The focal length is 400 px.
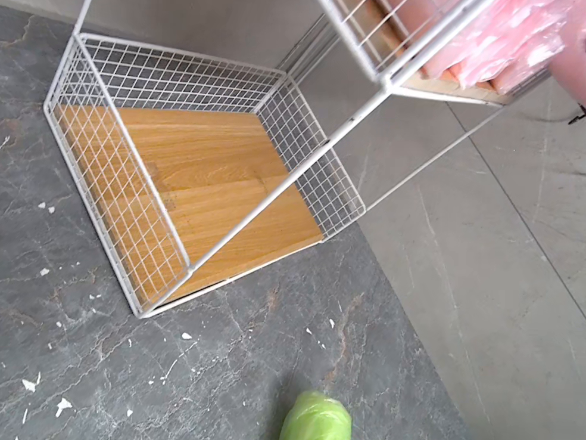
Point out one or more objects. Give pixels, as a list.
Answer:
- shelf (132,181)

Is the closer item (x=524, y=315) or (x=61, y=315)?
(x=61, y=315)

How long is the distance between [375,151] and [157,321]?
1.656ft

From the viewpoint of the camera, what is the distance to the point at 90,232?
30.8cm

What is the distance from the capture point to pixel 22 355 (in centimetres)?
22.8

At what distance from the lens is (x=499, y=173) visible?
612mm

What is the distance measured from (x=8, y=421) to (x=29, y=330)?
0.179 feet

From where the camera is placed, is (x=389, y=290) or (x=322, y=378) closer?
(x=322, y=378)

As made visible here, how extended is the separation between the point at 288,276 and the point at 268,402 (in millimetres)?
150

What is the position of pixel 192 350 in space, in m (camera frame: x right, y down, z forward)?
(-0.086, 0.104, 0.324)

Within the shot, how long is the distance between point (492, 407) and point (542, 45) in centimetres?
50.8

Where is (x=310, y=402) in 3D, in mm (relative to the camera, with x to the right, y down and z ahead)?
(13, 148, 342)

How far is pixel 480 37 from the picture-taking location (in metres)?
0.22

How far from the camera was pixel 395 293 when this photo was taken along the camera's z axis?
0.63 meters

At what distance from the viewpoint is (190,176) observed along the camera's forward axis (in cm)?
41.4

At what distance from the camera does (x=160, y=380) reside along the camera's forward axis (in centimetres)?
28.9

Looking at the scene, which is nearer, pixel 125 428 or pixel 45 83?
pixel 125 428

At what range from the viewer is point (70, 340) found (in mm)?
255
